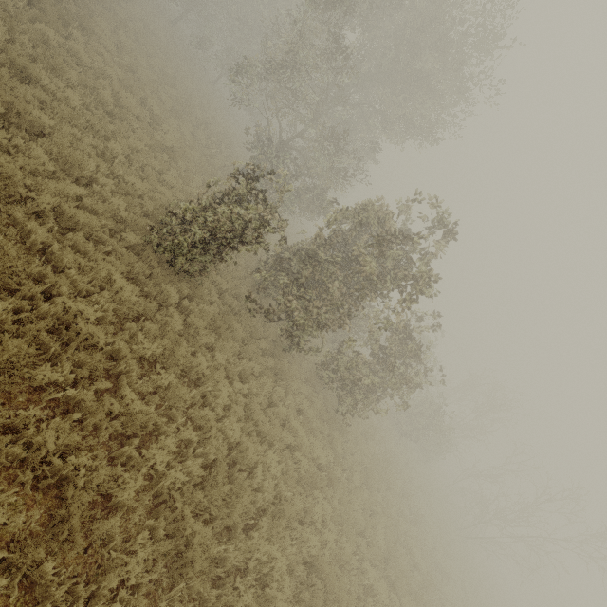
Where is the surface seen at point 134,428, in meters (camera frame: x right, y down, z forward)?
(-2.87, 2.11, 5.14)

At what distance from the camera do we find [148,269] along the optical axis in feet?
25.8

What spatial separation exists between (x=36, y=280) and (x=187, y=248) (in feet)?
8.91

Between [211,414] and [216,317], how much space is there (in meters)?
3.25

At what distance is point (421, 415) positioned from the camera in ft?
76.7

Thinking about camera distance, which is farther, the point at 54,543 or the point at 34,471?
the point at 34,471

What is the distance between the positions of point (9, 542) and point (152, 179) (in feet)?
31.6

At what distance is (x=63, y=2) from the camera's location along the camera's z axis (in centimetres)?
1147

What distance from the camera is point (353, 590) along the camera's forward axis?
8.48m

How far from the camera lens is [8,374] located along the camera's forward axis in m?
4.33

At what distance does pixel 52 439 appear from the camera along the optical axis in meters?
3.87

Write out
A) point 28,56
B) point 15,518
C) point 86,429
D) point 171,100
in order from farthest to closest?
point 171,100 > point 28,56 > point 86,429 > point 15,518

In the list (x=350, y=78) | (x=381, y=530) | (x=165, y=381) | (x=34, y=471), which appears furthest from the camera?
(x=350, y=78)

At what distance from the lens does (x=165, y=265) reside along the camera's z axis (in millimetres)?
8688

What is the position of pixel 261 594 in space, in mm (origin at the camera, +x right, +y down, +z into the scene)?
(-827, 5694, 5945)

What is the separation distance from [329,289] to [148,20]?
26.1 m

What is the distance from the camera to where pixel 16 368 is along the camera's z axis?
4051 millimetres

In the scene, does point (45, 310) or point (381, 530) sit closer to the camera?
point (45, 310)

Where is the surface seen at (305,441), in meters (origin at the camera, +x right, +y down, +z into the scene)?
(0.08, 4.47, 9.84)

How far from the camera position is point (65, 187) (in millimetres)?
6473

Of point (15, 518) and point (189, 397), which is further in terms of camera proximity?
point (189, 397)
